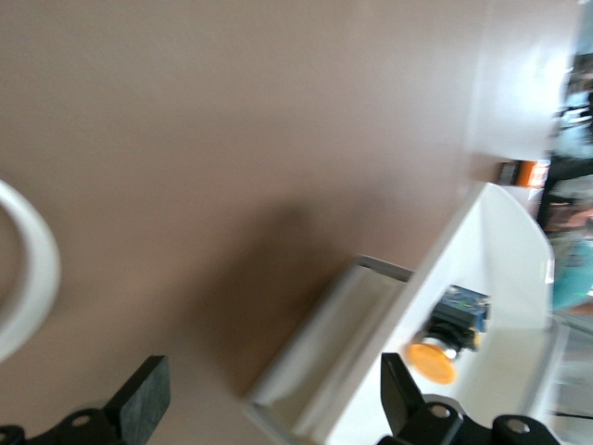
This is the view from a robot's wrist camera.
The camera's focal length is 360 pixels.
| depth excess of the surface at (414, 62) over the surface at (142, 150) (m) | 0.256 |
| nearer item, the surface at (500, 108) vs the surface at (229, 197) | surface at (229, 197) |
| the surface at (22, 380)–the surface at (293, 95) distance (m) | 0.372 |
